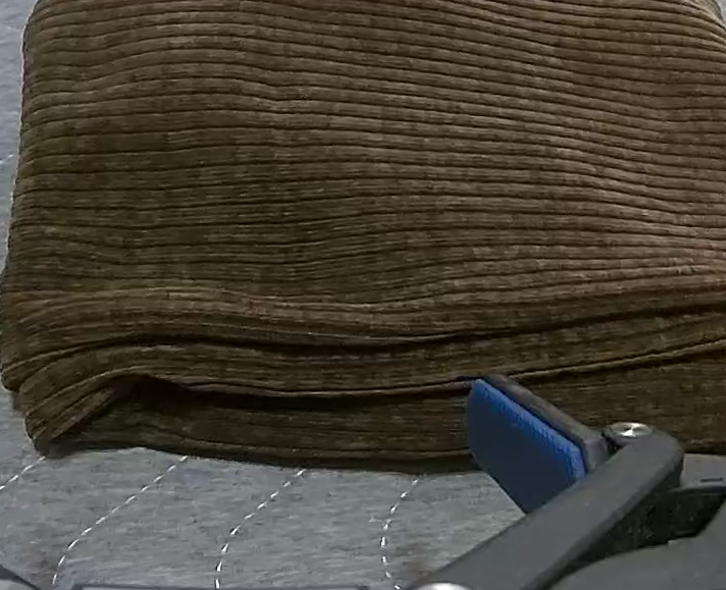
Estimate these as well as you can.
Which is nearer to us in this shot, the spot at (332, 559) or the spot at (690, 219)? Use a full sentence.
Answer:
Of the spot at (332, 559) and the spot at (690, 219), nearest the camera position is the spot at (332, 559).
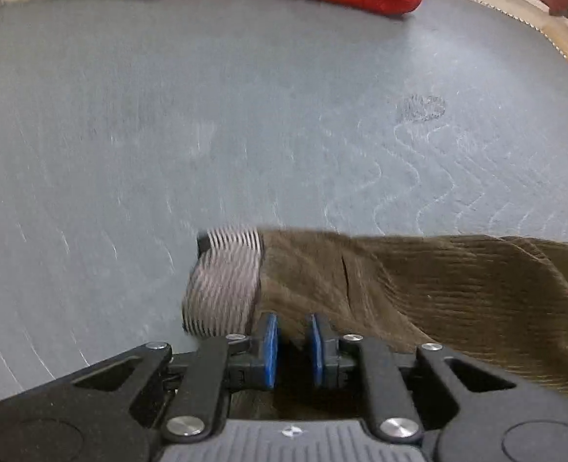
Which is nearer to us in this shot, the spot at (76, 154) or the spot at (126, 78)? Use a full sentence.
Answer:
Of the spot at (76, 154) and the spot at (126, 78), nearest the camera position is the spot at (76, 154).
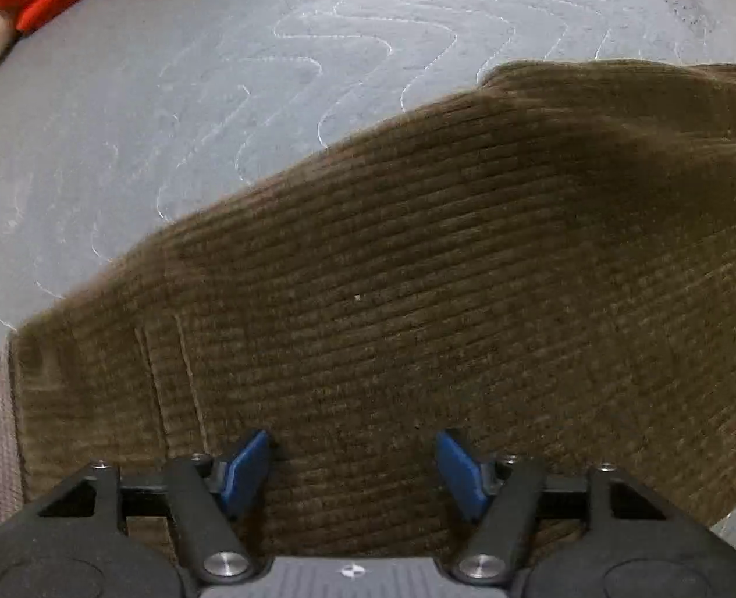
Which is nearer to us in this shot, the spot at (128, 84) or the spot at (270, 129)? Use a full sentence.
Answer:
Of the spot at (128, 84) and the spot at (270, 129), nearest the camera position is the spot at (270, 129).
